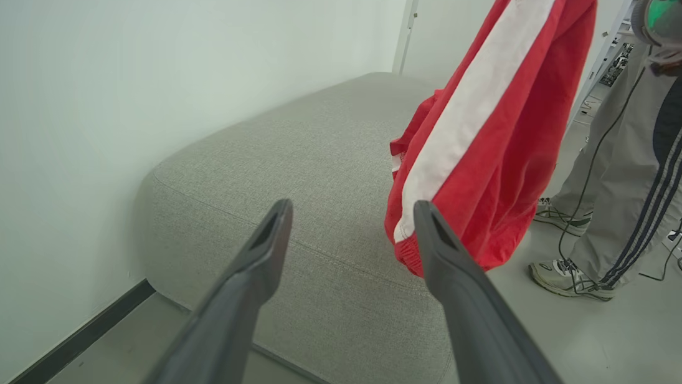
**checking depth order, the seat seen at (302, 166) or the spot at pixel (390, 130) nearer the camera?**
seat seen at (302, 166)

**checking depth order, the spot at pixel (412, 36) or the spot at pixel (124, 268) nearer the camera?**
spot at pixel (124, 268)

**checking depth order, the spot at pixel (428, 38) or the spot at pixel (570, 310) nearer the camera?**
spot at pixel (570, 310)

